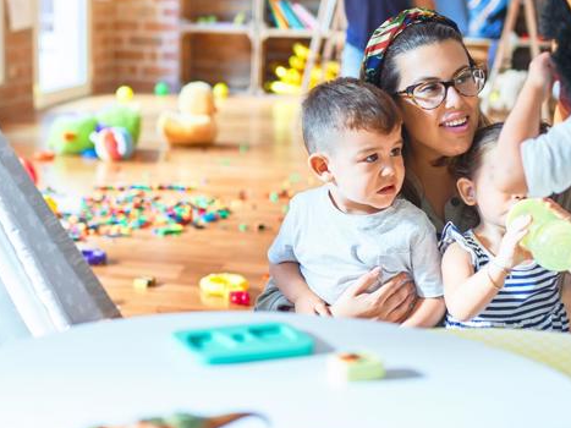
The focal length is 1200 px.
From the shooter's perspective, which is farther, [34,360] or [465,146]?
[465,146]

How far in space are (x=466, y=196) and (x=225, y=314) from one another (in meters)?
0.63

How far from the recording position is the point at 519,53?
7350 mm

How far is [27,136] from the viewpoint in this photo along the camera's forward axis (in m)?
5.55

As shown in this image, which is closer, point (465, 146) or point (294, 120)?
point (465, 146)

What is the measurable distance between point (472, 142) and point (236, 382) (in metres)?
0.84

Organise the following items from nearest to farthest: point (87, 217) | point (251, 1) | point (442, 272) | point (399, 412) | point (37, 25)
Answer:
point (399, 412)
point (442, 272)
point (87, 217)
point (37, 25)
point (251, 1)

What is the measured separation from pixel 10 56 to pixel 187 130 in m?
1.20

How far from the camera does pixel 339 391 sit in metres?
1.05

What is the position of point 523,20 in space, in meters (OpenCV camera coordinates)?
(1.45, -1.17, 7.28)

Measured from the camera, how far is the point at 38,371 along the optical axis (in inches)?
42.5

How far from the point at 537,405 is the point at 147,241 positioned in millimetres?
2743

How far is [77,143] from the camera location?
5.11m

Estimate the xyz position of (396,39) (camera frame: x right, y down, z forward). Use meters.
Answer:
(0.17, -0.27, 1.89)

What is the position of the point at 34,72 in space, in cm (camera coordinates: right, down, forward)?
(-133, -75, 640)

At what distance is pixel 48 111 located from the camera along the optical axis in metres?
6.44

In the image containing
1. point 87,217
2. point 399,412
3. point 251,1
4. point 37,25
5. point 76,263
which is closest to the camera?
point 399,412

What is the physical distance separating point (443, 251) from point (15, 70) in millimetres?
4682

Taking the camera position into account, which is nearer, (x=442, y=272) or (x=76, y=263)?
(x=442, y=272)

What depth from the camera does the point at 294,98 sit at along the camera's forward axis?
24.5 feet

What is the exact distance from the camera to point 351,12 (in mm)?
4404

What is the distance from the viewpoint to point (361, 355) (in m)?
1.11

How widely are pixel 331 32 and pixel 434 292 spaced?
573cm
